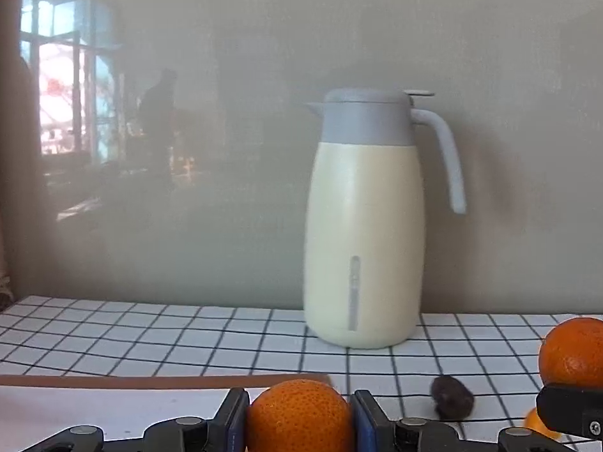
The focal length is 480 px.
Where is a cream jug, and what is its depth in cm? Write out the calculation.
Pixel: (365, 241)
Endpoints: (376, 348), (394, 88)
Apparent size = √((394 - 376)² + (348 - 88)²) = 261 px
Physical size ≈ 27.3 cm
Depth = focal length × physical size / apparent size = 480 × 27.3 / 261 = 50.2 cm
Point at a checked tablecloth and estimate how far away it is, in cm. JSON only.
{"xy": [174, 337], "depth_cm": 54.0}
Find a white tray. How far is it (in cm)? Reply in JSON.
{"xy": [1, 414], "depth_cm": 34.7}
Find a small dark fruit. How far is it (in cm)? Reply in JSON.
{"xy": [451, 398], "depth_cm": 37.4}
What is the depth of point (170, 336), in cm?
54.0
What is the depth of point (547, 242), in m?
0.60
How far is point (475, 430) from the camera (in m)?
0.37
